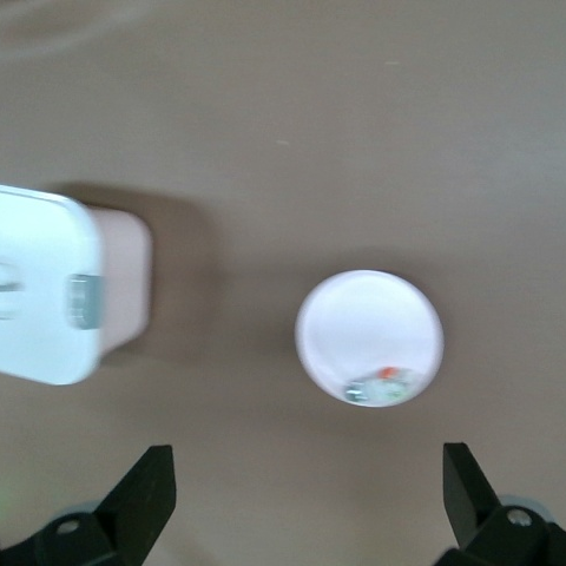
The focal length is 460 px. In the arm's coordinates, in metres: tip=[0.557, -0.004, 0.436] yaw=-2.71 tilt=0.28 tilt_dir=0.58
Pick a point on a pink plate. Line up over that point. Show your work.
Pink plate: at (370, 336)
Spot straight below the gripper: (421, 278)
Gap right in the image ≈ -0.063 m
Gap up in the image ≈ -0.078 m
Image right, in the arm's axes = (cos(yaw), sin(yaw)) = (cos(-2.71), sin(-2.71)) = (-0.908, -0.418)
Image up, in the arm's axes = (-sin(yaw), cos(yaw)) = (0.418, -0.908)
Move = gap right * image right + gap up * image up = -0.063 * (-0.908, -0.418) + (-0.078) * (0.418, -0.908) = (0.025, 0.097) m
Target = tip + move = (0.557, -0.004) + (0.025, 0.097) = (0.582, 0.093) m
Length of the move = sqrt(0.025^2 + 0.097^2) = 0.100 m
Lined up already (within 0.02 m)? 0.100 >= 0.02, so no
